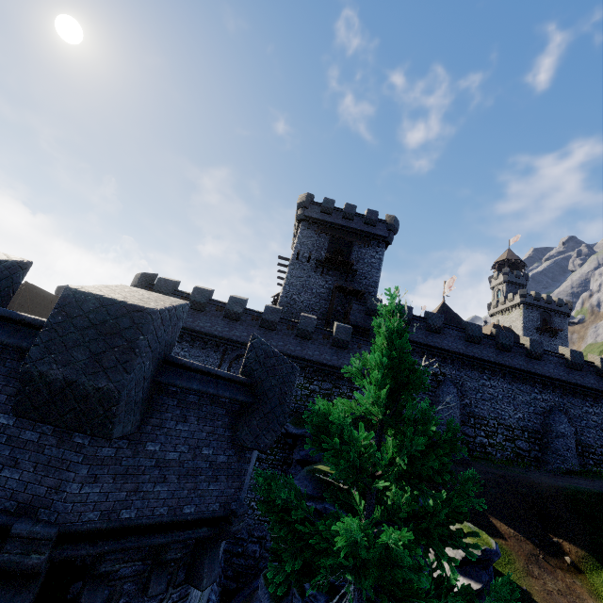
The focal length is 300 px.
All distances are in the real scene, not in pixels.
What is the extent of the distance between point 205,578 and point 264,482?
2.22m

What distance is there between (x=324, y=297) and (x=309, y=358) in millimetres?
8875

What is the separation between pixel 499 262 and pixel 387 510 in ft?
290

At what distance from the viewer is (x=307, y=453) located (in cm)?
1892

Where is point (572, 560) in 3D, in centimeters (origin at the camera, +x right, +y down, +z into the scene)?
(1240, 1184, 1380)

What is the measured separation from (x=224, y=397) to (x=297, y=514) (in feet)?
7.87

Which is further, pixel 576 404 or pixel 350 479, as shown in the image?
pixel 576 404

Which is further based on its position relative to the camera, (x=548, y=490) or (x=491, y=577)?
(x=548, y=490)

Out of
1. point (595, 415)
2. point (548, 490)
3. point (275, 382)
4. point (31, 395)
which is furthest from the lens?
point (595, 415)

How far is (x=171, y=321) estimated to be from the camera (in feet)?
16.3

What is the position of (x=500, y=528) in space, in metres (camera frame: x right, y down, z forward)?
(9.65, 10.97, 14.60)

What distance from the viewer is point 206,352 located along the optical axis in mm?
23984

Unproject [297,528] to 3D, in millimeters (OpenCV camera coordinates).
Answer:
(-72, 3840, 5109)

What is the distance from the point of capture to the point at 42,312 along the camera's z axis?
2159 inches

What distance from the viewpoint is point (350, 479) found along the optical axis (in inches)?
218

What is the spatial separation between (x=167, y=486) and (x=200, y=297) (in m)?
20.4

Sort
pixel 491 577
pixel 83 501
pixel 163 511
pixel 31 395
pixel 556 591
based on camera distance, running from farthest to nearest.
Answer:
pixel 556 591
pixel 491 577
pixel 163 511
pixel 83 501
pixel 31 395

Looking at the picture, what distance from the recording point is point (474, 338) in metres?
28.4

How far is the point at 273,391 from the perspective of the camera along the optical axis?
644 cm

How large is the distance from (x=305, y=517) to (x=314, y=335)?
19346 mm

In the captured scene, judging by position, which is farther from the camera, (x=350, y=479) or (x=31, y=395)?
(x=350, y=479)

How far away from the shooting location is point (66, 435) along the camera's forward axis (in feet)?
14.3

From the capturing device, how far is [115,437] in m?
4.09
